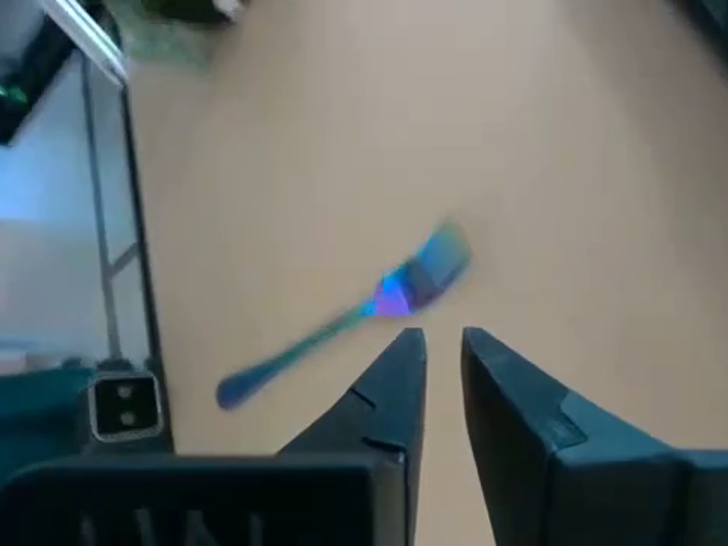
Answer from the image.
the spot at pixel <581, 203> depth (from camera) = 8.0 inches
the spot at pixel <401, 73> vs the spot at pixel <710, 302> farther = The spot at pixel <401, 73>
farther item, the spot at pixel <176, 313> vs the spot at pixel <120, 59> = The spot at pixel <120, 59>
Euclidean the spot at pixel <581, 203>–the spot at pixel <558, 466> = 6.9 inches
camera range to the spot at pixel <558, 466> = 2.1 inches
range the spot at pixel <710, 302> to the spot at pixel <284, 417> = 9.2 inches
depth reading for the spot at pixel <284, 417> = 11.9 inches
